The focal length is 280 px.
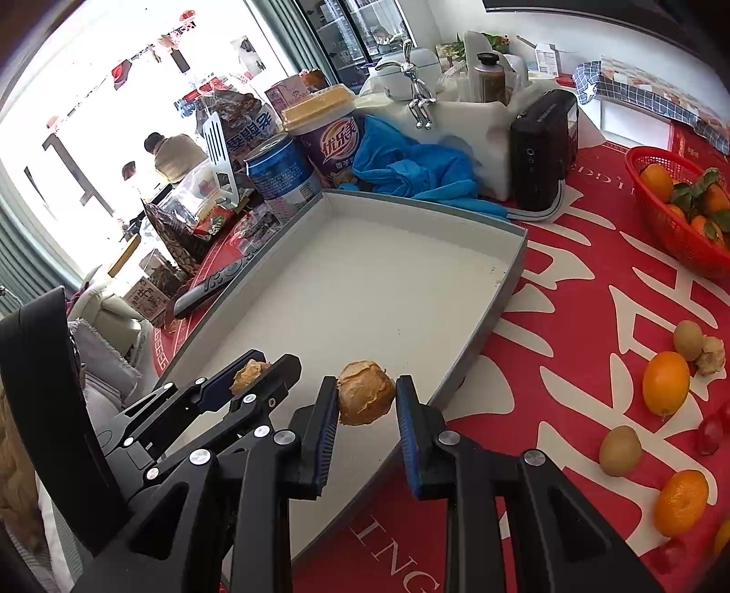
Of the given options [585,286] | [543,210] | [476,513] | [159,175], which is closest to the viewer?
[476,513]

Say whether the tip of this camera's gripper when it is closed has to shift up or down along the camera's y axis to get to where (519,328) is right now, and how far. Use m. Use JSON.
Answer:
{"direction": "up", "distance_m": 0.025}

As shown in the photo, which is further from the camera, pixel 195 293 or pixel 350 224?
pixel 195 293

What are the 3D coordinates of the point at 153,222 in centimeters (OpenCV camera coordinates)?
(-36.3, -15.1, 35.6)

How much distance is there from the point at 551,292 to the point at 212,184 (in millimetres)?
546

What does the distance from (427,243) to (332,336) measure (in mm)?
109

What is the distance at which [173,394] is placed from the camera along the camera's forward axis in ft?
0.475

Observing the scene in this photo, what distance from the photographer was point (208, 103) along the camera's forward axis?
0.914ft

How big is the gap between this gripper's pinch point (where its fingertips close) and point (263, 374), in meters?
0.059

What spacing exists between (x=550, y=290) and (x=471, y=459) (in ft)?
0.502

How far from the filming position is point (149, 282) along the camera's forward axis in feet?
1.415

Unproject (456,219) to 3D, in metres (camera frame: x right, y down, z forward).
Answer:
(0.064, -0.067, 0.188)

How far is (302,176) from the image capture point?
25.4 centimetres

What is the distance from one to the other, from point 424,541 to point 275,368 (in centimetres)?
12.8

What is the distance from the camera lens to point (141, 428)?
0.106 meters

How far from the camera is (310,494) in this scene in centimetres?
6.3

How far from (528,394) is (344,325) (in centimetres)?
13.7

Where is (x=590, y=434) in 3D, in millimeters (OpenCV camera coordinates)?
(124, 68, 109)

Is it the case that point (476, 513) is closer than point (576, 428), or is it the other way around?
point (476, 513)

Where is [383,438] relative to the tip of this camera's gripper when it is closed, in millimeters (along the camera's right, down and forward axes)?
(8, 38, 24)

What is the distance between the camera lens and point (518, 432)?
129 millimetres

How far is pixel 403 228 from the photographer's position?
23.8 centimetres

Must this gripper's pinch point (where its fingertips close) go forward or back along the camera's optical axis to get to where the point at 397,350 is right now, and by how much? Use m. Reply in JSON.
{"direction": "forward", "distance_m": 0.055}

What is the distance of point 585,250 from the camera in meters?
0.172

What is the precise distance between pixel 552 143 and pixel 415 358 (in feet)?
0.640

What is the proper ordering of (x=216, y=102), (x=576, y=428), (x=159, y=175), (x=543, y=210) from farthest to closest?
(x=159, y=175) → (x=216, y=102) → (x=543, y=210) → (x=576, y=428)

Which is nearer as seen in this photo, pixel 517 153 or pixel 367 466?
pixel 367 466
